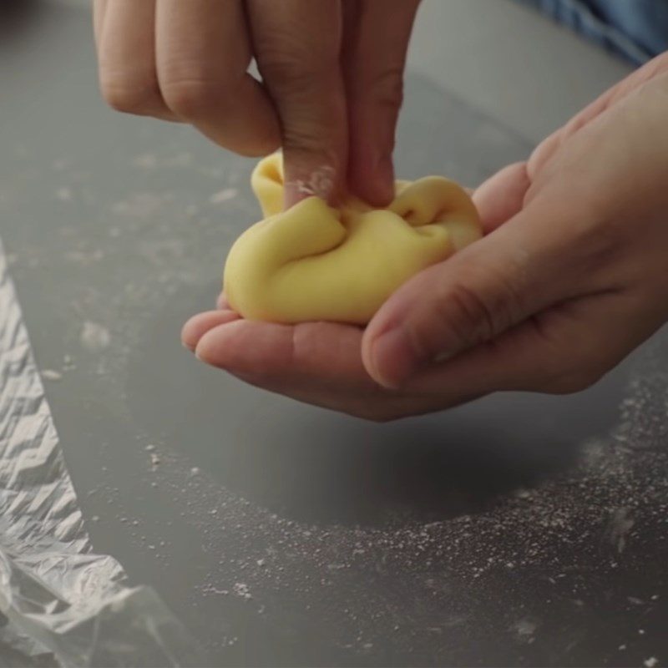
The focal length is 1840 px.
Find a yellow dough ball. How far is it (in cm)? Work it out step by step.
Position in the image: (341, 249)
Edges: (224, 279), (477, 216)
Span in pixels = √((477 − 224)² + (279 − 216)²) = 261 px
Real span ≈ 7.0 cm
Distance = focal length × real span / span in pixels = 1840 × 7.0 / 261 = 49.3 cm
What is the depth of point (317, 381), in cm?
48.9
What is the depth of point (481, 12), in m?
0.689
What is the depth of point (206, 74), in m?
0.445
